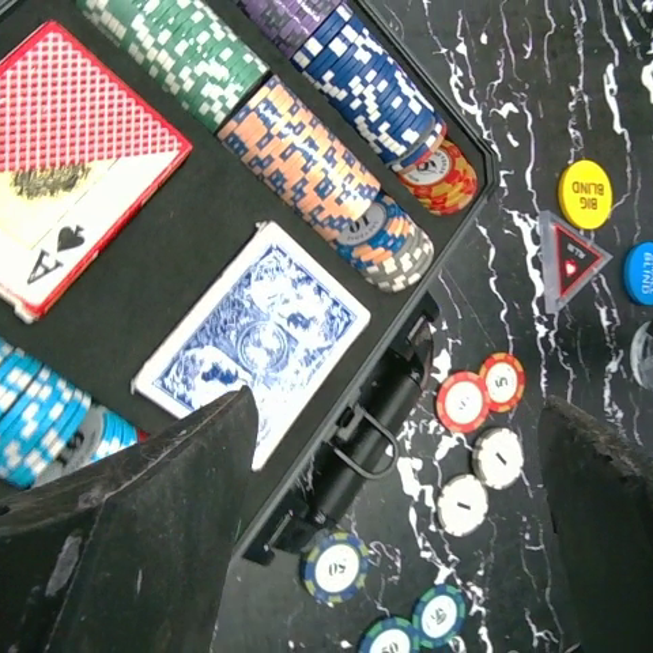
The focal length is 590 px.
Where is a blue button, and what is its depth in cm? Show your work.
Pixel: (646, 264)
Edges: (647, 242), (647, 305)
Span in the image = 305 - 242 = 63 px
Physical span ~ 5.0 cm
Depth = focal length * physical span / span in the image = 590 * 5.0 / 63 = 46.8 cm
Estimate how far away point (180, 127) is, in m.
0.242
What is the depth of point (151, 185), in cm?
23.0
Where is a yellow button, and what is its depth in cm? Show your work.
Pixel: (587, 189)
Edges: (585, 159), (585, 227)
Span in the image = 227 - 159 = 68 px
Physical span ~ 5.0 cm
Depth = focal length * physical span / span in the image = 590 * 5.0 / 68 = 43.4 cm
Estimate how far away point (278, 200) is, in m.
0.264
